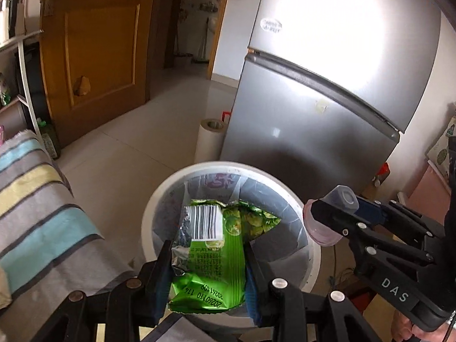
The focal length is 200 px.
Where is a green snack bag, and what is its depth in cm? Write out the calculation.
Position in the image: (207, 248)
Edge pixels: (174, 255), (244, 260)
Size in the image = sqrt((244 - 174)^2 + (260 - 255)^2) = 70 px
Physical size: about 3.6 cm
Distance from the camera = focal length * physical size / size in the image = 200 * 3.6 / 70 = 10.3 cm
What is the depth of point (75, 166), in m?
0.90
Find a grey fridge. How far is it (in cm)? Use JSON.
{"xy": [338, 63], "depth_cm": 31.8}
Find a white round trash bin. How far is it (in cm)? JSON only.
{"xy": [291, 254], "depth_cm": 28.5}
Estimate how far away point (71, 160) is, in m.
0.92
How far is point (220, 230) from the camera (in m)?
0.10
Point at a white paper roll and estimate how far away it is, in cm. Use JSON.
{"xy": [212, 129], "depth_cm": 82.6}
